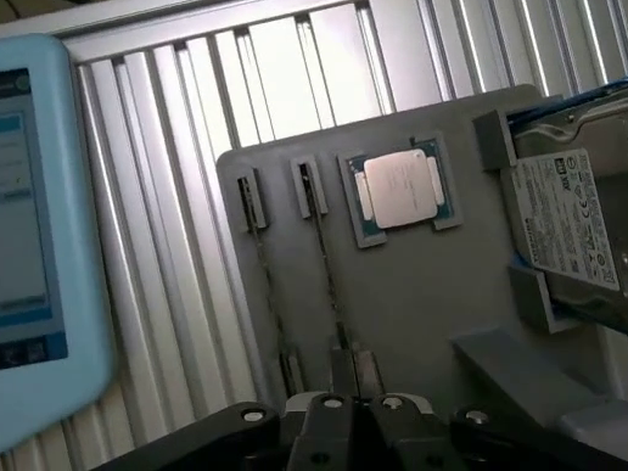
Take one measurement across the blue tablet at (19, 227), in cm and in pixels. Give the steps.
Physical span ≈ 22.1 cm
Opposite edges: (19, 38), (19, 441)
Apparent span = 441 - 38 = 403 px
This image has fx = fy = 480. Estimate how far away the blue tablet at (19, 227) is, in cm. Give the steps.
Distance = focal length · physical span / apparent span = 480 · 22.1 / 403 = 26.3 cm
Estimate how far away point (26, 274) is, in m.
0.265
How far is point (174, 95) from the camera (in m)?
0.304
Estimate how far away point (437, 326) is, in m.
0.293
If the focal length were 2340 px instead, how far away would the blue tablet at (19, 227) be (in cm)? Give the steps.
Distance = focal length · physical span / apparent span = 2340 · 22.1 / 403 = 128.3 cm
